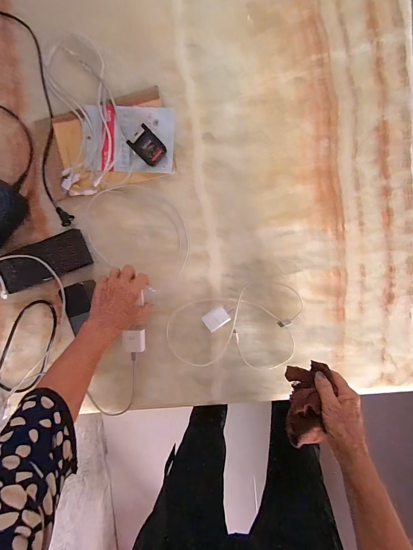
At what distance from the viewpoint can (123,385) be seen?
55.9 centimetres

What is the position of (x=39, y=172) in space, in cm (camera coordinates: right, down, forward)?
(-32.6, -20.1, 53.5)

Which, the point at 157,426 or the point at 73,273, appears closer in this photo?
the point at 73,273

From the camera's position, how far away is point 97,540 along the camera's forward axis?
0.976 meters

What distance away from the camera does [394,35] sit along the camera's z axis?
0.477 m

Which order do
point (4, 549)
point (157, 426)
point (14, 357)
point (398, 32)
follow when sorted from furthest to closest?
1. point (157, 426)
2. point (14, 357)
3. point (398, 32)
4. point (4, 549)

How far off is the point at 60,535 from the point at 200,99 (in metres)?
1.200

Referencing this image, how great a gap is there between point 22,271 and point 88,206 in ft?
0.599

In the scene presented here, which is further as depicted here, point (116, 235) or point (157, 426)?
point (157, 426)

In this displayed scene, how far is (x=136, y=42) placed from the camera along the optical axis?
50.6 centimetres

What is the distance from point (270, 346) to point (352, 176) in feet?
1.164

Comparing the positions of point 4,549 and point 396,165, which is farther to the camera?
point 396,165

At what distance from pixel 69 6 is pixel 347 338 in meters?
0.818

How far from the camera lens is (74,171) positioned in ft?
1.707

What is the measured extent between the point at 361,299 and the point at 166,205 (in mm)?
414

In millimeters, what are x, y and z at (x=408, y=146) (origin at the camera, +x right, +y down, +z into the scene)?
(363, -231, 493)

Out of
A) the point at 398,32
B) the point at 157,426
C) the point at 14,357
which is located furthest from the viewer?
the point at 157,426

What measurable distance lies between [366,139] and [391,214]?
14.3 cm

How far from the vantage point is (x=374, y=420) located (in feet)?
4.509

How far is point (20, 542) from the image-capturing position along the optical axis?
0.198 meters

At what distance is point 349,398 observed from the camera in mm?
407

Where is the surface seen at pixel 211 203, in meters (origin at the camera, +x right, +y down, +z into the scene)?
(0.010, -0.136, 0.521)

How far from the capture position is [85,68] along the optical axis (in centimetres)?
50.9
